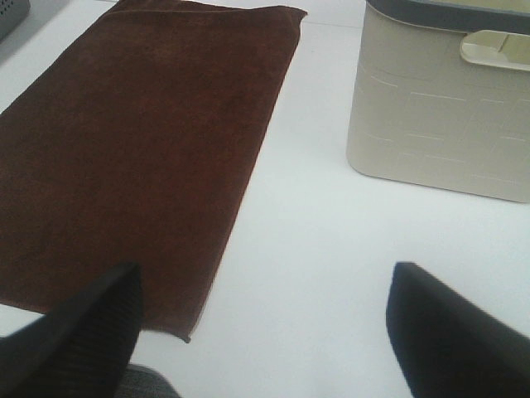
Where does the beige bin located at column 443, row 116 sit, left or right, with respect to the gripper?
Right.

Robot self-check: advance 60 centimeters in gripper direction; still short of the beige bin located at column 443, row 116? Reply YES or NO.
NO.

